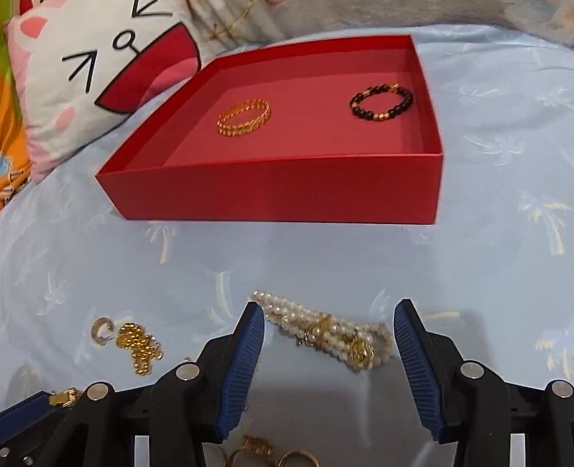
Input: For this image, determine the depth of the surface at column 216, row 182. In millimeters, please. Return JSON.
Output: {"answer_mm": 186}
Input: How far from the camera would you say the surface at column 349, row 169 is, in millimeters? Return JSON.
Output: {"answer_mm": 156}
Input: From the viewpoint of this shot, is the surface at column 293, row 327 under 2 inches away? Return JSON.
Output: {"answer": false}
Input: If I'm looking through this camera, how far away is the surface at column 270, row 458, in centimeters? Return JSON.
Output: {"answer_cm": 10.7}
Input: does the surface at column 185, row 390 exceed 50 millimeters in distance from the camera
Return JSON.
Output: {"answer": true}
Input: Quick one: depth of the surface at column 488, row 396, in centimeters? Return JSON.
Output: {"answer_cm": 5.9}
